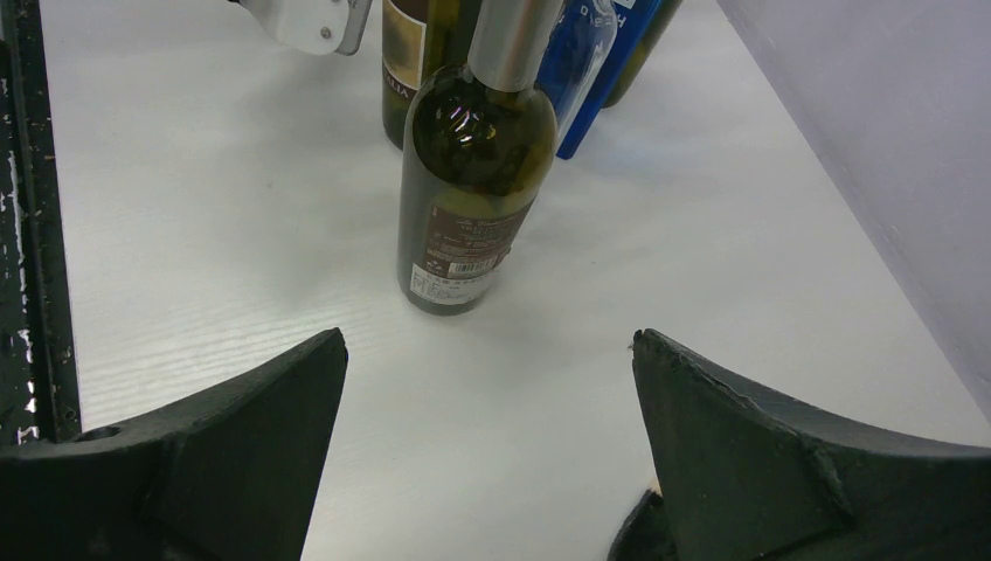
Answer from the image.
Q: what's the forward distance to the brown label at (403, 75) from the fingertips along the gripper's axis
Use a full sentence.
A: Ignoring sideways offset, the brown label at (403, 75) is ahead of the fingertips along the gripper's axis by 260 millimetres.
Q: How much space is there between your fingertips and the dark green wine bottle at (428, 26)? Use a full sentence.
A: Right now, the dark green wine bottle at (428, 26) is 246 millimetres from the gripper tips.
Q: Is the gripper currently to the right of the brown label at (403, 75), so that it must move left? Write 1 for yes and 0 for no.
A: 1
